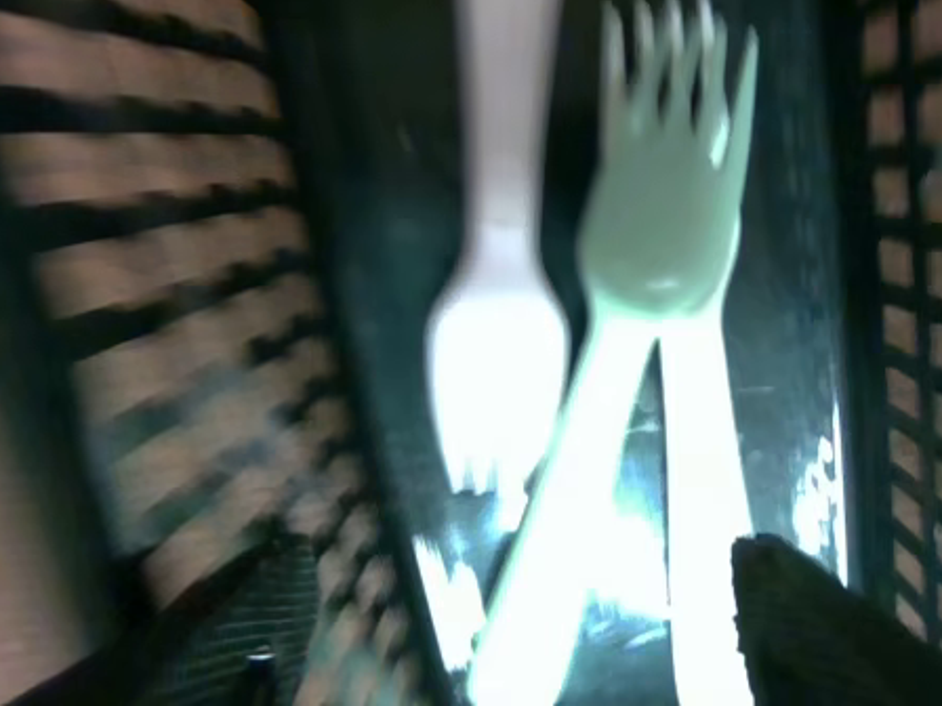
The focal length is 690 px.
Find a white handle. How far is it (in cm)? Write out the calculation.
Pixel: (526, 641)
Edge pixels: (530, 504), (603, 524)
Span in pixels = √((603 − 530)² + (524 − 504)²) = 76 px
Real span ≈ 1.7 cm
Depth = focal length × real span ÷ span in pixels = 690 × 1.7 ÷ 76 = 15.4 cm
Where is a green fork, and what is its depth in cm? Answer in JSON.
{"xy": [659, 244], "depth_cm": 13.4}
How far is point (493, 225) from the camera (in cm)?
13.6
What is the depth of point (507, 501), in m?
0.15
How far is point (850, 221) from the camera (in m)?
0.13
